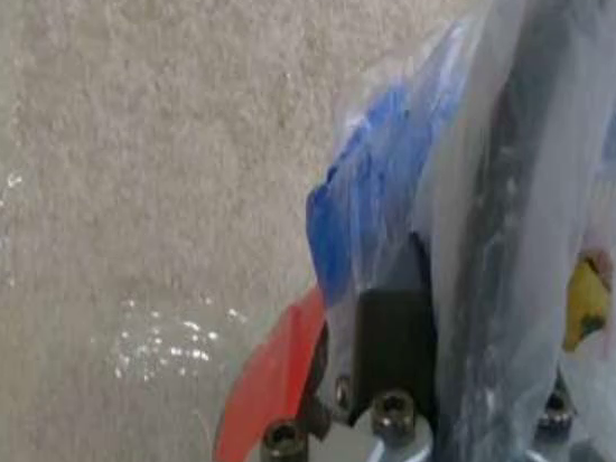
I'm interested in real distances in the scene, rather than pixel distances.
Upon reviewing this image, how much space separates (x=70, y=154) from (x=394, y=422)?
0.366 metres

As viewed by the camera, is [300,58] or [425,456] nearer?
[425,456]

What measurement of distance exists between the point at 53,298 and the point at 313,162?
0.755 ft

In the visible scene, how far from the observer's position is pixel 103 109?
1.397 ft

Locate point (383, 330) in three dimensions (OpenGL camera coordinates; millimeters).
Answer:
(14, -14, -100)

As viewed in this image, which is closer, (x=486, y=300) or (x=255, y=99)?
(x=486, y=300)

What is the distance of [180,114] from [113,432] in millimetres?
191

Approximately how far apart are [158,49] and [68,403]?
21.8cm

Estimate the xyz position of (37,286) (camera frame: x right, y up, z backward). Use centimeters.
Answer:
(-16.7, -2.7, -36.9)

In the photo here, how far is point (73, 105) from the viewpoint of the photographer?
416 millimetres

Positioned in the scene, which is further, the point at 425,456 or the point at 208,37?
the point at 208,37

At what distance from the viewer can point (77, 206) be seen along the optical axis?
39.5 cm

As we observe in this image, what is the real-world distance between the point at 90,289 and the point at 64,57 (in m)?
0.130

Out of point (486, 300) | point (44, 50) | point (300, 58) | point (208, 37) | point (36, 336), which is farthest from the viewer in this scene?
point (300, 58)

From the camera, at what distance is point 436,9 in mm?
681

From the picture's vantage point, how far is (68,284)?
37.8 centimetres

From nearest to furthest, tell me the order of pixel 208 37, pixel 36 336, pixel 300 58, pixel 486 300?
pixel 486 300 → pixel 36 336 → pixel 208 37 → pixel 300 58

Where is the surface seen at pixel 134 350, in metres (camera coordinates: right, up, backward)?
(-0.114, -0.061, -0.386)

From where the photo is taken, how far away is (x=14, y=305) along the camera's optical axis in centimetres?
36.0

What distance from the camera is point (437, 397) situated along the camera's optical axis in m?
0.092

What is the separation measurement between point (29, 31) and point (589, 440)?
43.0 centimetres

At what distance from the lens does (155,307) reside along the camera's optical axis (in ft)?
1.316

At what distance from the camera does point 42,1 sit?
1.402 ft
